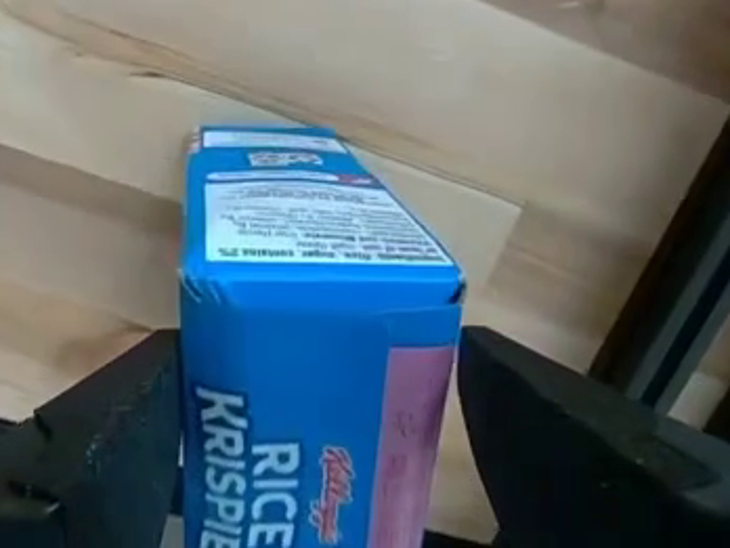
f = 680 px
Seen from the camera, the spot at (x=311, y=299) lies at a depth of 9.1 cm.
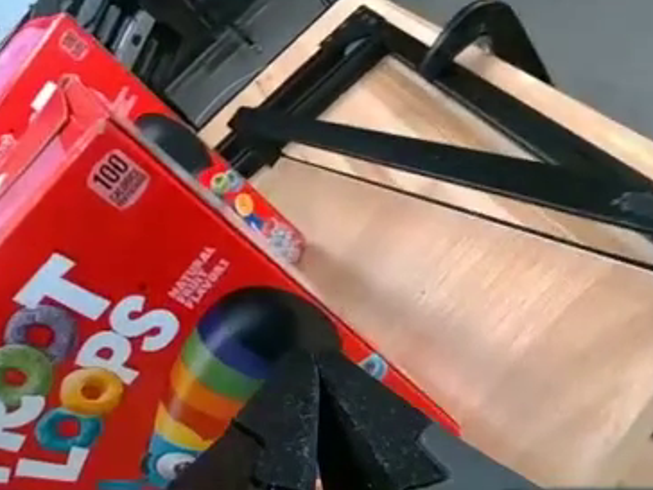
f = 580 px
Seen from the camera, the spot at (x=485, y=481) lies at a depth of 6.1 cm.
